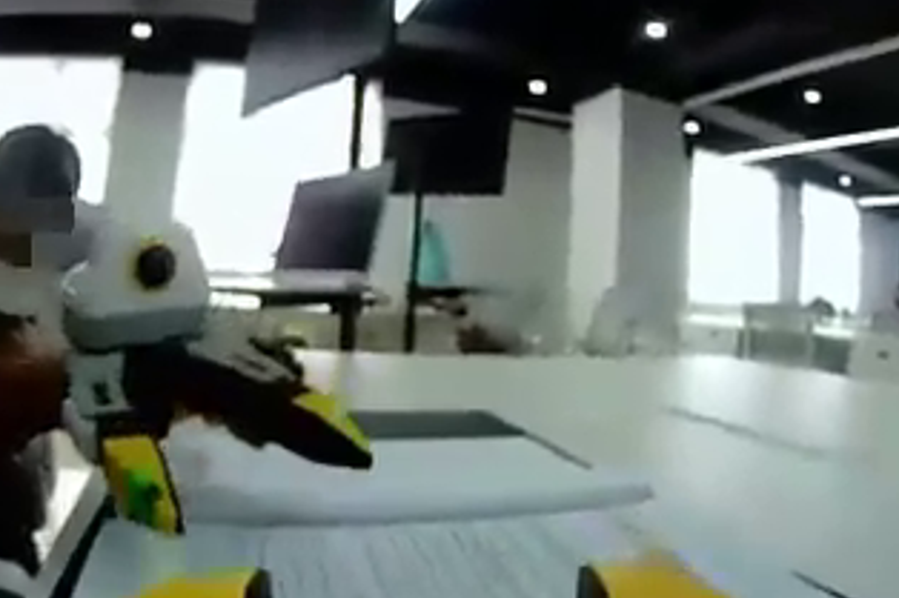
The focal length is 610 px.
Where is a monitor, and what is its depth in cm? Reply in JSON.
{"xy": [450, 155], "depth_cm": 235.5}
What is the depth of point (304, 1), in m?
1.28
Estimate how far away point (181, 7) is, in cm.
385.4
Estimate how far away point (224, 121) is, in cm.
464.4
